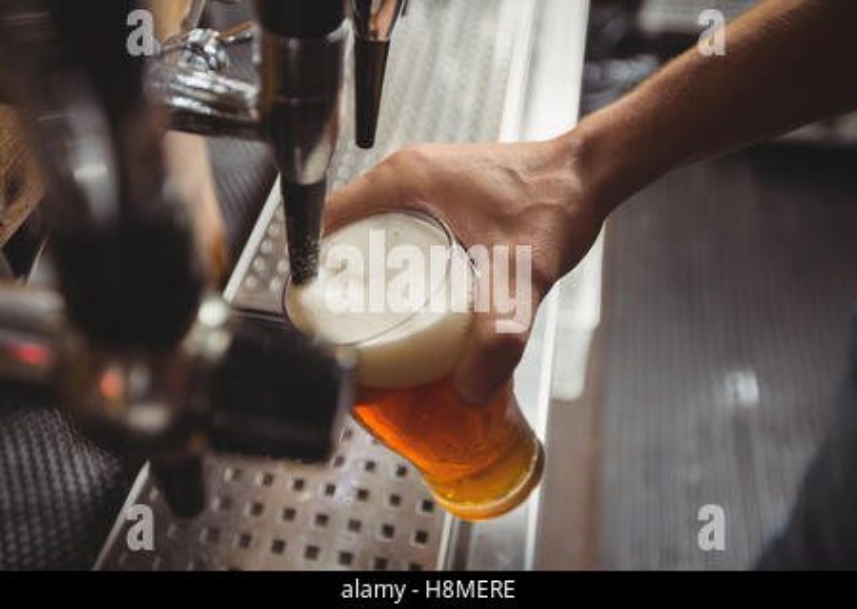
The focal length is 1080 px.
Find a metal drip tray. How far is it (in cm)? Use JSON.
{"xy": [298, 516], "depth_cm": 57.5}
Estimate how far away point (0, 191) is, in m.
0.513
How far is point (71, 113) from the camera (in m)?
0.297
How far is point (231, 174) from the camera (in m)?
0.694
